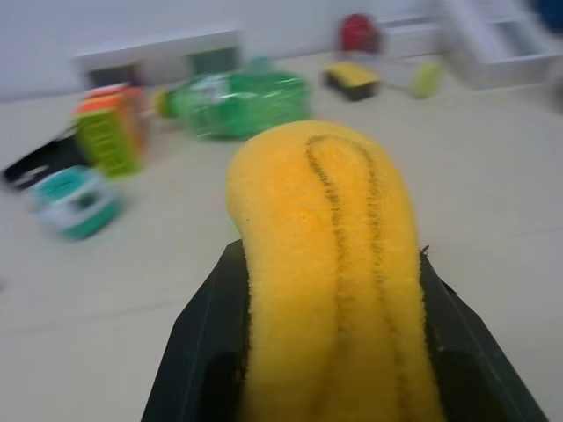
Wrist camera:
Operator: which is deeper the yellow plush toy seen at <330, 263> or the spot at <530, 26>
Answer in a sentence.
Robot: The farther one is the spot at <530, 26>.
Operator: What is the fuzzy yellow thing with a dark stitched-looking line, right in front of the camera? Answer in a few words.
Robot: A yellow plush or fabric item
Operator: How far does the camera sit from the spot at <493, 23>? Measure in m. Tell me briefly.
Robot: Around 0.415 meters.
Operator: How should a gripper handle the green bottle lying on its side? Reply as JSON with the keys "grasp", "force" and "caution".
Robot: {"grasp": "close the fingers around the middle of the body, across its width", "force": "gentle to moderate", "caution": "it may roll if nudged, and squeezing too hard could dent it"}
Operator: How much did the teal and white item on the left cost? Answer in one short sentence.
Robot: The photo doesn't show its price, so I can't tell.
